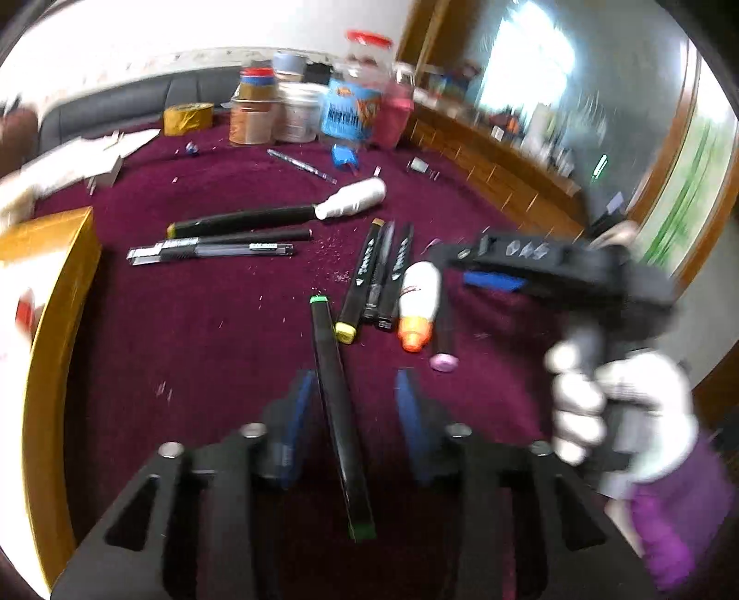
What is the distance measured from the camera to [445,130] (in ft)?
3.43

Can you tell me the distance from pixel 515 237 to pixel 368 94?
15.74 inches

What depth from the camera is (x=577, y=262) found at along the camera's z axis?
0.10 meters

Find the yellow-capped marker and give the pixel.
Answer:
(365, 282)

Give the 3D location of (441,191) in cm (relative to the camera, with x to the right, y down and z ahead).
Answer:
(13.9, -18.2, 42.3)

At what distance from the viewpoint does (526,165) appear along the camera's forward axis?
2.536ft

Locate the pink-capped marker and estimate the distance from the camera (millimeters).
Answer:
(444,356), 180 millimeters

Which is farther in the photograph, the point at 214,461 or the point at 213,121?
the point at 213,121

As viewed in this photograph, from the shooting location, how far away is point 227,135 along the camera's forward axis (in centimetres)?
41.0

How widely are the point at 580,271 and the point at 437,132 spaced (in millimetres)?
1284

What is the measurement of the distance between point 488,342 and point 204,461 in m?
0.22

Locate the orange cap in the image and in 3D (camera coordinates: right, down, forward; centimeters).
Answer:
[415,333], at (4.0, 1.9, 18.5)

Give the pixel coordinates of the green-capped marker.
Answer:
(340, 416)

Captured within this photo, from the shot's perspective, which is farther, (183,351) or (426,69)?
(426,69)

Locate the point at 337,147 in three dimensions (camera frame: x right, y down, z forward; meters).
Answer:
(-0.030, -0.254, 0.414)

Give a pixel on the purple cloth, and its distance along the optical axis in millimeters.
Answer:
(208,323), 167 millimeters

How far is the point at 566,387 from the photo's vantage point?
0.419ft

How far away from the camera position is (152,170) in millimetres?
284

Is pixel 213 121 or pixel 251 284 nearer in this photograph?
pixel 251 284

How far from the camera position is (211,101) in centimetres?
97.1

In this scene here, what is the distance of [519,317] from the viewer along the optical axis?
25.4cm

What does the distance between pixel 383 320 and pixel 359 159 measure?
34.0 centimetres
